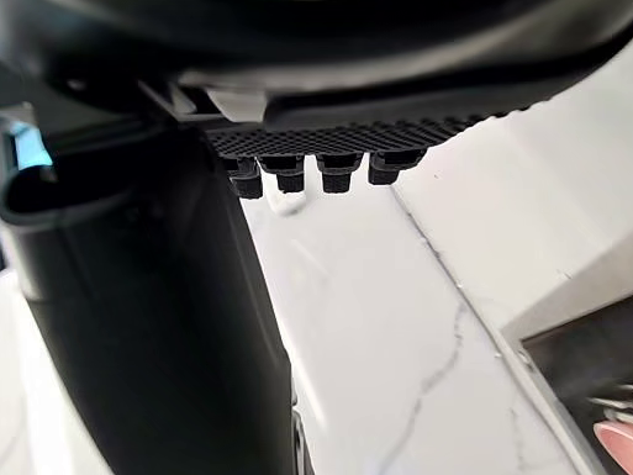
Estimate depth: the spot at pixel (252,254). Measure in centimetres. about 7.4 centimetres
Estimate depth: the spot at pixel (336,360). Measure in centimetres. about 62.4 centimetres
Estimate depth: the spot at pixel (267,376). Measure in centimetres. about 6.7 centimetres
